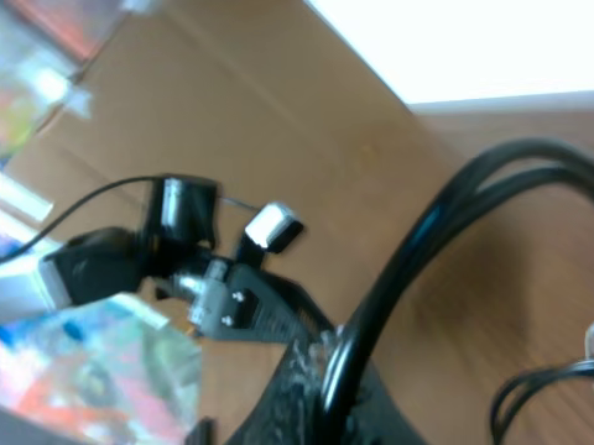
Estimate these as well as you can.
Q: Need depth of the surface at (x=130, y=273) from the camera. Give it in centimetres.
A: Its depth is about 38.8 cm.
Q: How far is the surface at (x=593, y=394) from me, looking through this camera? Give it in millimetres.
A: Roughly 266 mm from the viewpoint.
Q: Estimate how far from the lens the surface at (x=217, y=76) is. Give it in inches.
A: 34.9 in, roughly.
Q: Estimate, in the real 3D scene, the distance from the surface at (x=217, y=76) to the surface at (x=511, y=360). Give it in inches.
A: Roughly 31.2 in in a straight line.
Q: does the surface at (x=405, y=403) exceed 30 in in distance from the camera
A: No
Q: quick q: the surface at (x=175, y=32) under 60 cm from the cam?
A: No
